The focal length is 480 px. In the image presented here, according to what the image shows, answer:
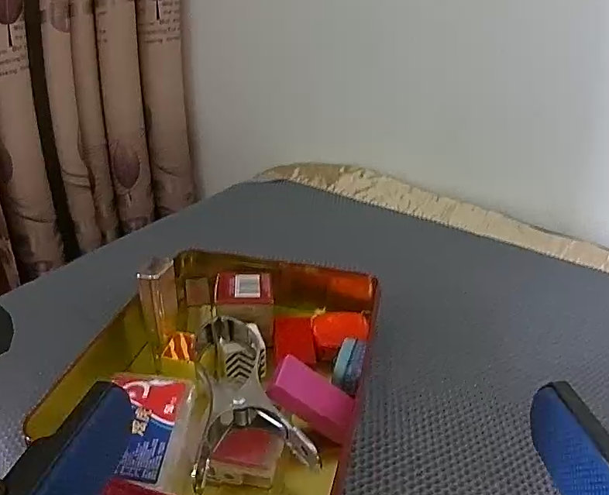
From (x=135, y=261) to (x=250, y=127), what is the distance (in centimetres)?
43.5

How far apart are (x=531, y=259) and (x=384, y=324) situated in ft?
0.71

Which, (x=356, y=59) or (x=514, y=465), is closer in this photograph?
(x=514, y=465)

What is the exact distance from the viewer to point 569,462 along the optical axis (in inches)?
3.25

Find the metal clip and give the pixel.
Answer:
[229, 395]

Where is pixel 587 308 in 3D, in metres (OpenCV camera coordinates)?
(0.297, 0.063, 0.437)

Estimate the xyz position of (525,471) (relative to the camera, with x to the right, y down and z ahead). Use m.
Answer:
(0.157, 0.161, 0.289)

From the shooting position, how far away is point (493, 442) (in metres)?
0.31

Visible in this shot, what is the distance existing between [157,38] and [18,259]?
48.7cm

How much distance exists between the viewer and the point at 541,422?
0.10 m

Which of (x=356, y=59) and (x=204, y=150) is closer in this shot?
(x=356, y=59)

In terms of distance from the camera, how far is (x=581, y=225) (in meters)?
0.57

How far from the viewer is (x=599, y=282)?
1.551 feet

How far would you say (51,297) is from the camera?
1.463ft

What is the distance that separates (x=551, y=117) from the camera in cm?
54.6

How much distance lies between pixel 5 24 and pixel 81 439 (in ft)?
2.68

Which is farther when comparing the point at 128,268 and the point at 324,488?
the point at 128,268

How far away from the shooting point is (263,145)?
0.85 m
